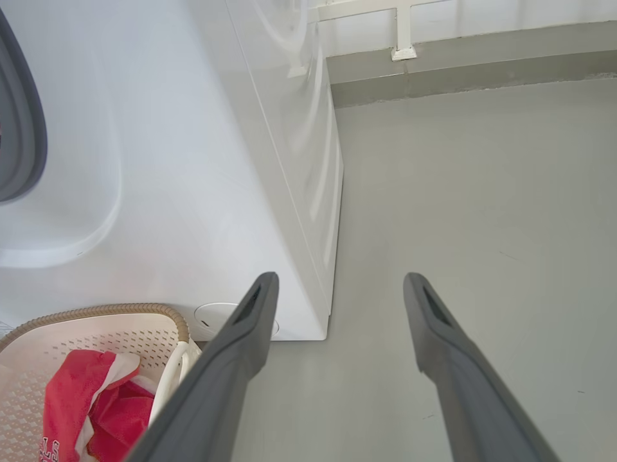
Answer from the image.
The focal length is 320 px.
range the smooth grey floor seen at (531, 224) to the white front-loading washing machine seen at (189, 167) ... 57 cm
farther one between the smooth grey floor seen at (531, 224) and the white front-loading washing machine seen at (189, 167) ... the smooth grey floor
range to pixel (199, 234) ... 30 cm
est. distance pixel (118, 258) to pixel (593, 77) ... 122 cm
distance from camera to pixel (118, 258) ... 35 cm
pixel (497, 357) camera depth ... 39 cm
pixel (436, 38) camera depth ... 109 cm
